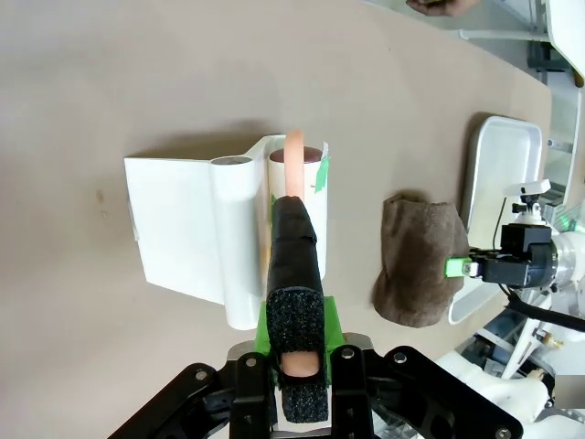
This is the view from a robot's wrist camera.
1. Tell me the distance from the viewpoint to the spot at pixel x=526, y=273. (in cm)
33.2
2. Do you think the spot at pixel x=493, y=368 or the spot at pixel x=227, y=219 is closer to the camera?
spot at pixel x=227, y=219
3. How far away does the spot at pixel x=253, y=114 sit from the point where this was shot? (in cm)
25.1
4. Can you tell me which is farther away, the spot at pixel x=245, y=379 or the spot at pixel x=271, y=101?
spot at pixel x=271, y=101
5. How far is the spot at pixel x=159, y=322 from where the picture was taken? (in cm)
27.0
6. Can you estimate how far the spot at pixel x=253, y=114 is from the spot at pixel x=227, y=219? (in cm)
11.8
